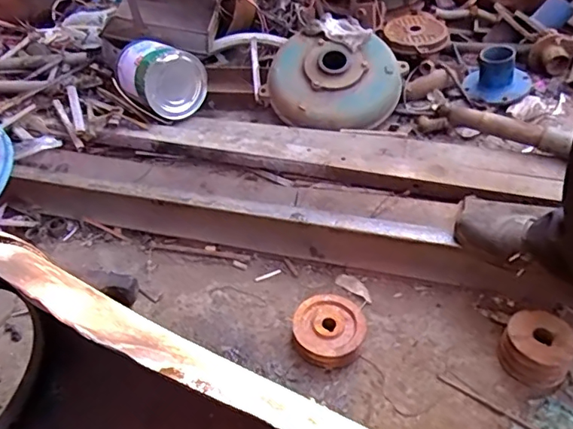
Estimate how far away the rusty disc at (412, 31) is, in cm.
140.3
